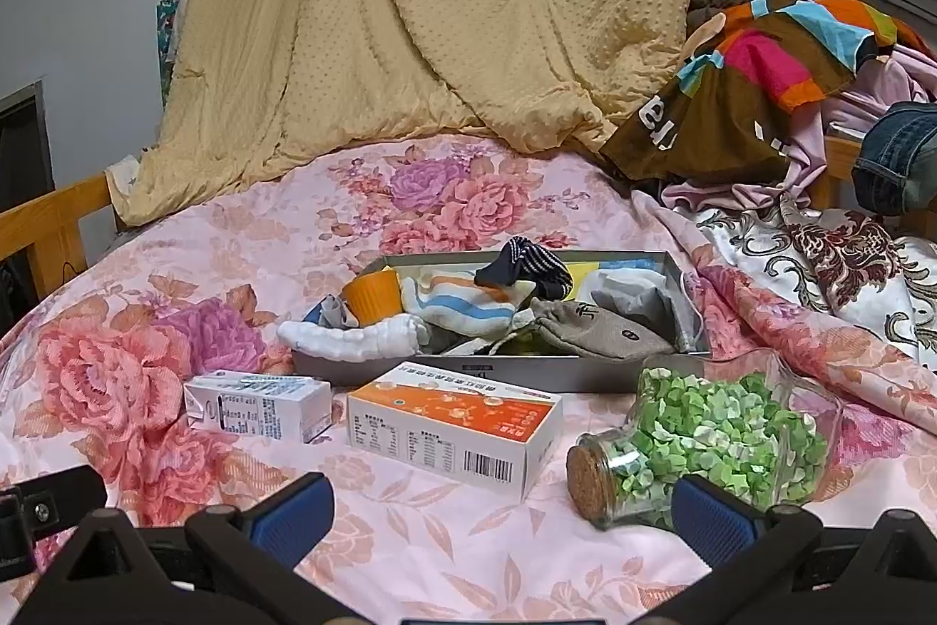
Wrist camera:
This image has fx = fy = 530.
**Question:** Which vertical direction in the frame gets the striped sock located at (454, 301) over to the orange-and-white box located at (454, 422)?
(a) down
(b) up
**Answer:** (a) down

**Question:** If the robot picked up the orange-and-white box located at (454, 422), which horizontal direction would it need to carry it to reach the grey-brown sock located at (604, 331)?
(a) right
(b) left
**Answer:** (a) right

**Question:** Does moving the orange-and-white box located at (454, 422) to where the dark sock located at (529, 269) is mean moving it farther from the camera or closer to the camera?
(a) farther
(b) closer
**Answer:** (a) farther

**Question:** Taking the striped sock located at (454, 301) as reference, does the small white carton located at (258, 406) lie to the right or left of it in the picture?
(a) left
(b) right
**Answer:** (a) left

**Question:** Keeping the rolled white cloth located at (354, 340) where it is, which way must the grey-brown sock located at (604, 331) be moved to reach it, right or left?
(a) right
(b) left
**Answer:** (b) left

